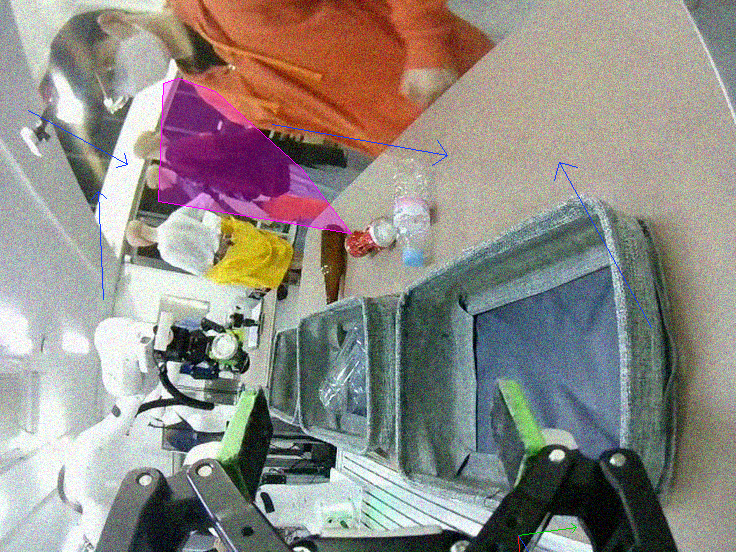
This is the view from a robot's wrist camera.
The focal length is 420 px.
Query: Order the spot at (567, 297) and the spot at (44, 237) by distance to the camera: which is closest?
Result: The spot at (567, 297), I think.
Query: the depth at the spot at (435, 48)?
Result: Its depth is about 0.60 m.
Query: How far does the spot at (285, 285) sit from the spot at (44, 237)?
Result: Somewhere around 2.09 m.
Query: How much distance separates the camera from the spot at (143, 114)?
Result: Estimated at 5.10 m.
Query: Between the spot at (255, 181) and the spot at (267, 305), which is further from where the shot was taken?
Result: The spot at (267, 305) is further away.
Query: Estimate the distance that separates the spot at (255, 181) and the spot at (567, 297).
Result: Somewhere around 2.01 m.
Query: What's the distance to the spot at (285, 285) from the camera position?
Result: Looks like 2.90 m.
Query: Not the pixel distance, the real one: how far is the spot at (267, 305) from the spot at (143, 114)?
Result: Somewhere around 4.53 m.
